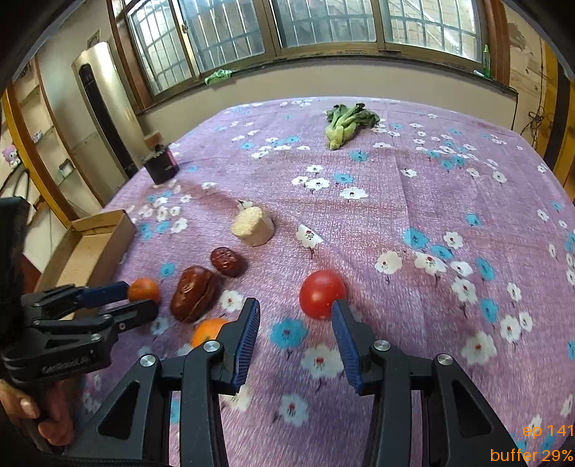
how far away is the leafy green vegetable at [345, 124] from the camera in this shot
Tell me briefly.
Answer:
It's 29.6 cm away.
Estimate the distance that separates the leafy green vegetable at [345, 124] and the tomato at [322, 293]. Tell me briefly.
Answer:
That's roughly 28.0 cm.
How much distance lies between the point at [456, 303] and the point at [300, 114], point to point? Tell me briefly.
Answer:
roughly 45.5 cm
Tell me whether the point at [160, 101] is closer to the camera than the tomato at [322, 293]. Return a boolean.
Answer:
false
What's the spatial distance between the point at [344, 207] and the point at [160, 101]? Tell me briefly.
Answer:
Estimated: 194.9 cm.
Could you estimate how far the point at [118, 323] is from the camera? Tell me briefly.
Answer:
Maybe 10.7 cm.
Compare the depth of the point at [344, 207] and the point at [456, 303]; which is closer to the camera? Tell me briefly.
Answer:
The point at [456, 303], it seems.
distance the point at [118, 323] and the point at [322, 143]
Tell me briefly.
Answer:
I get 33.1 cm.
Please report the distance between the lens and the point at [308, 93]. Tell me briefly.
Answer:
Somewhere near 101.6 cm.
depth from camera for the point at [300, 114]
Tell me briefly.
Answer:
I'd say 41.9 cm.
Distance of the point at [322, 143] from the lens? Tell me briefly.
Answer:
Roughly 30.7 cm.
